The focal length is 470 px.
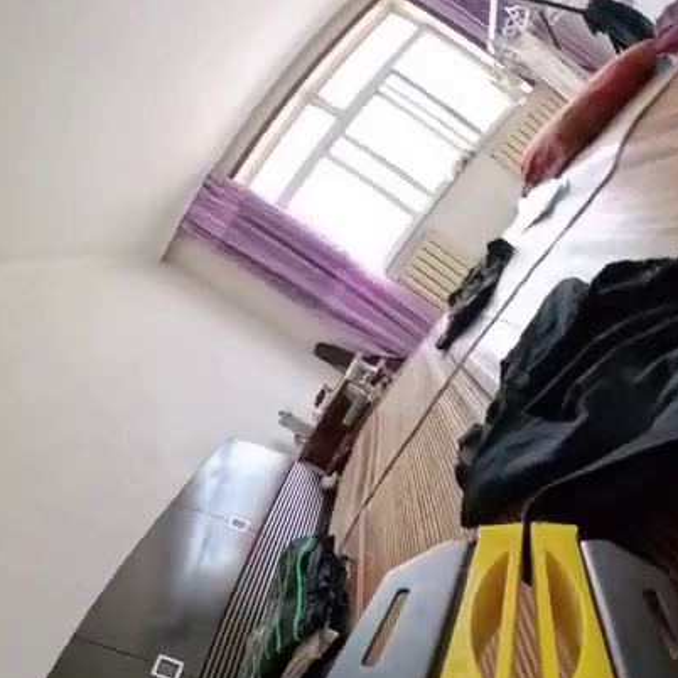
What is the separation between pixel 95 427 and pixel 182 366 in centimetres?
105.0

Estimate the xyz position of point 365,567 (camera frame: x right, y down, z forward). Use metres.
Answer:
(0.039, 0.502, 0.996)

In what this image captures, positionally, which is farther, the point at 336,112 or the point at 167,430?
the point at 336,112

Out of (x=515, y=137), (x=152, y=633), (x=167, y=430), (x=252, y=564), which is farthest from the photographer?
(x=515, y=137)

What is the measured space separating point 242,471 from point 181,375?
3.348ft

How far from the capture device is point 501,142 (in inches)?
170.34

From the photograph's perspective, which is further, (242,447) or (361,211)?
(361,211)

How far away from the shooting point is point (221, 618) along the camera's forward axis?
1311mm

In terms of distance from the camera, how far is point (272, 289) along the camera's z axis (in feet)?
15.765

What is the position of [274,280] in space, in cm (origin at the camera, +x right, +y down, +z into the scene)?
(-62.5, -56.3, 477.5)

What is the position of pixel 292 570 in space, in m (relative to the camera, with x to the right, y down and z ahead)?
(-0.126, 0.491, 0.988)

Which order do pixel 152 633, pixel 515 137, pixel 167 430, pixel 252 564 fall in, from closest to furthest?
pixel 152 633 → pixel 252 564 → pixel 167 430 → pixel 515 137

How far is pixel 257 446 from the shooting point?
2593 mm

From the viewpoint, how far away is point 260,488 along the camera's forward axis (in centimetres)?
217.5

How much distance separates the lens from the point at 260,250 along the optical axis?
15.551 ft

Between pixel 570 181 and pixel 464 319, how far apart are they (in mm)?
566

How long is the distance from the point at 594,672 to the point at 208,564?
5.615ft

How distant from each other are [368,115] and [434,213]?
3.823 feet

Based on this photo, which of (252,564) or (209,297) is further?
(209,297)

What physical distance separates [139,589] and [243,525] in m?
0.581

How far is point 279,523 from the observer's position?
76.28 inches

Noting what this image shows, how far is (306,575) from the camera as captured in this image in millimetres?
950

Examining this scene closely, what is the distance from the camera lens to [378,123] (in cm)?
458.5
